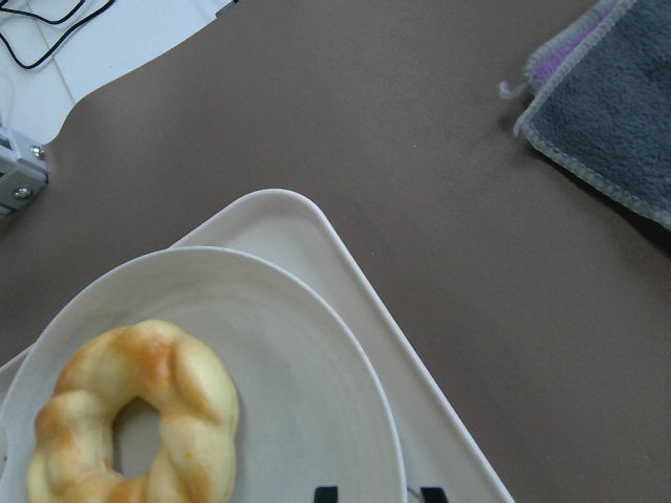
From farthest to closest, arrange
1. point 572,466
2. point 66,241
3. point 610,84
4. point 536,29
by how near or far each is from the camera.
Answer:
point 66,241 → point 536,29 → point 610,84 → point 572,466

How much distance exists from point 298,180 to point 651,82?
16.7cm

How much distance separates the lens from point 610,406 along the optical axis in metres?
0.19

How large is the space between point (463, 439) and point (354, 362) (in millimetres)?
54

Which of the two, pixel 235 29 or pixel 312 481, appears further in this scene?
pixel 235 29

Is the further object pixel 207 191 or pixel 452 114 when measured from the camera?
pixel 207 191

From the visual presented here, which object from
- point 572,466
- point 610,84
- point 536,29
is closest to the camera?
point 572,466

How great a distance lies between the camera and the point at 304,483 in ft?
0.66

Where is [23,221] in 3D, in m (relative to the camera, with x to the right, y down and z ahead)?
(-0.191, -0.017, 0.294)

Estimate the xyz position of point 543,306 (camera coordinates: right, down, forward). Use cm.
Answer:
(8.8, 2.4, 20.6)

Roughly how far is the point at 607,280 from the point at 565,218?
1.23 inches

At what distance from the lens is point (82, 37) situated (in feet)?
1.55

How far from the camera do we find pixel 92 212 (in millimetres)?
282

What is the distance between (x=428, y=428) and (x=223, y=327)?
10.2 cm

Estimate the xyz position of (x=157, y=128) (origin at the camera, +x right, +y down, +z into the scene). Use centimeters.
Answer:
(-10.5, -7.2, 28.5)

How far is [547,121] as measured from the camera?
0.717 feet

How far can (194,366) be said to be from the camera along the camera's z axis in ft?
0.64

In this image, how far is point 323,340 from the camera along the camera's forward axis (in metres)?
0.21

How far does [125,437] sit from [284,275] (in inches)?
4.18

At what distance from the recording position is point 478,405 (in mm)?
203

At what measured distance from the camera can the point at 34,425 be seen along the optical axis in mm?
230

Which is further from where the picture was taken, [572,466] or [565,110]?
[565,110]

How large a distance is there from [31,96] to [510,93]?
45.3 centimetres
